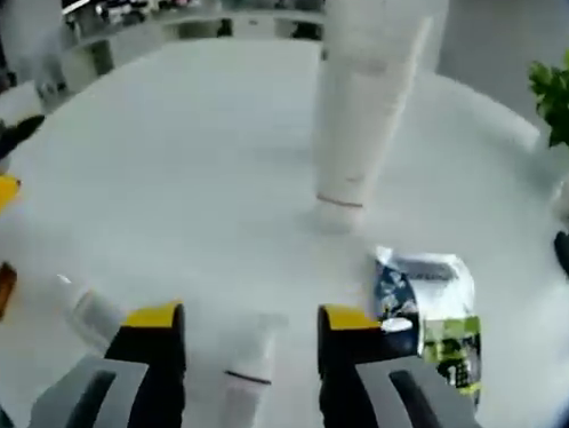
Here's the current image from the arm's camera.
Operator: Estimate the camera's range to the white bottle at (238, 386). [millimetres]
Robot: Approximately 106 millimetres.
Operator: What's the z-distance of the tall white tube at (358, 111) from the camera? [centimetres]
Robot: Approximately 13.0 centimetres.
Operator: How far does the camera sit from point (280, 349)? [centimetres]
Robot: Approximately 14.9 centimetres.
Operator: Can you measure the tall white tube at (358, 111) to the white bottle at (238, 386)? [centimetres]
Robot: Approximately 16.9 centimetres.
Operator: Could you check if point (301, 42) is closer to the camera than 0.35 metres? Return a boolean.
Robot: False
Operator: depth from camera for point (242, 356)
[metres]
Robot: Approximately 0.143 metres.
